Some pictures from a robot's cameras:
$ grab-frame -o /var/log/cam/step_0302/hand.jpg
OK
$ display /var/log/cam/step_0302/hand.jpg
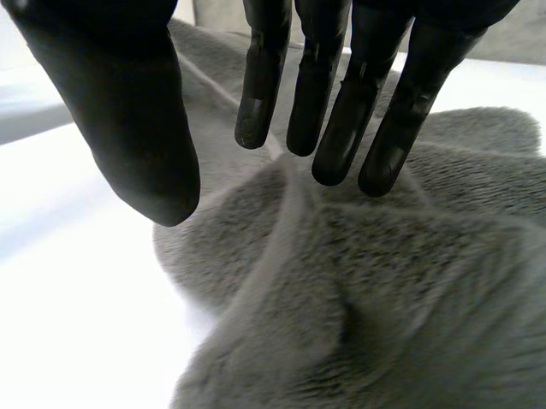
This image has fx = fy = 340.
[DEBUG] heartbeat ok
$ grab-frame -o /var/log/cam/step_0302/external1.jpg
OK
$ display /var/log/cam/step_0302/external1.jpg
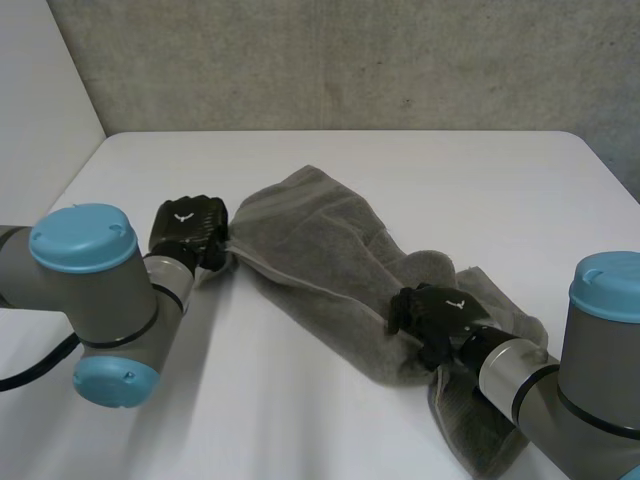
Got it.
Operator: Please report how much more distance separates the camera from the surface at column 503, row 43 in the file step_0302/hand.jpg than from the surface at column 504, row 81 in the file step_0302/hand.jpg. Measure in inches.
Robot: 3.3
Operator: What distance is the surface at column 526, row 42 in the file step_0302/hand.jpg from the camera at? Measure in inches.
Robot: 22.4
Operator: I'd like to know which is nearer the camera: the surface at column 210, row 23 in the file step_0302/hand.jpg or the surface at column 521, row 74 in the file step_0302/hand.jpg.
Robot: surface at column 521, row 74 in the file step_0302/hand.jpg
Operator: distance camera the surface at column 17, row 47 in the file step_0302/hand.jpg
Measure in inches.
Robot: 19.5
